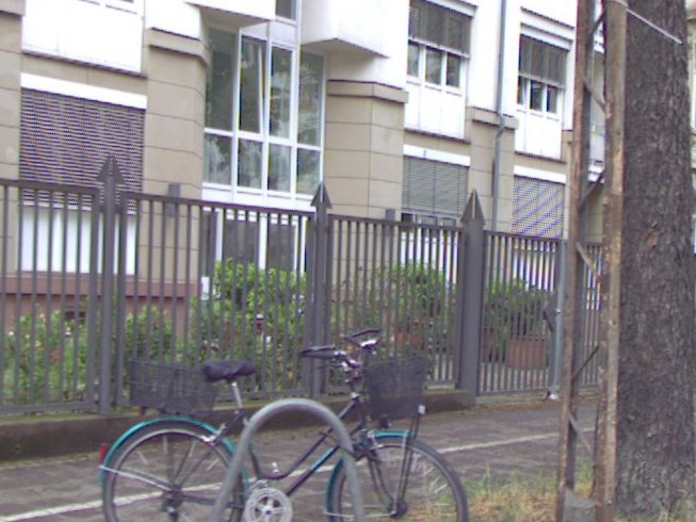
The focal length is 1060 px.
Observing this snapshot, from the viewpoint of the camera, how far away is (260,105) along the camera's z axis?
18451mm

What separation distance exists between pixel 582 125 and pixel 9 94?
10.3 m

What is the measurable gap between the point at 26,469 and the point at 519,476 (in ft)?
11.6

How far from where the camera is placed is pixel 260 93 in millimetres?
18449

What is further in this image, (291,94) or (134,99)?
(291,94)

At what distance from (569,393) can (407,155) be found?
15048mm

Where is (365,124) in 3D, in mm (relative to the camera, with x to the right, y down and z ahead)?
(284, -2396, 19605)

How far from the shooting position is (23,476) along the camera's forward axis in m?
6.96

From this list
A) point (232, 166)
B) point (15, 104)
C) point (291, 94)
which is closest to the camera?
point (15, 104)

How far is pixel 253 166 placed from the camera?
71.5ft

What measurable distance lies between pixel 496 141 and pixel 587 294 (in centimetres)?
1692

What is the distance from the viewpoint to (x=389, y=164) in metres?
20.0

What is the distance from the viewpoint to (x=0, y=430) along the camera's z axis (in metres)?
7.50

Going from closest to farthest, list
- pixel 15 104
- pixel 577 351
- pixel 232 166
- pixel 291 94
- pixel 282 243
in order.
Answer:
pixel 577 351 < pixel 282 243 < pixel 15 104 < pixel 291 94 < pixel 232 166

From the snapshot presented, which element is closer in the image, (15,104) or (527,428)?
(527,428)

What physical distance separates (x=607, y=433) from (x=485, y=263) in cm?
596

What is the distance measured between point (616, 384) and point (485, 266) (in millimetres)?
6643

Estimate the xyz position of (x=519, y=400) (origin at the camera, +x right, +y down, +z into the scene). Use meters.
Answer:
(2.00, 1.58, 12.57)

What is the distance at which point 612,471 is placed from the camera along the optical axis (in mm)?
6314

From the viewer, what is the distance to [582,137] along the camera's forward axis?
566cm

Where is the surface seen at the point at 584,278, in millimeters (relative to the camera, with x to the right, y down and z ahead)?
(1241, 95, 5726)

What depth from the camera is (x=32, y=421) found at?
7.68 meters

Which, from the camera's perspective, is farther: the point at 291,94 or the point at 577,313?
the point at 291,94
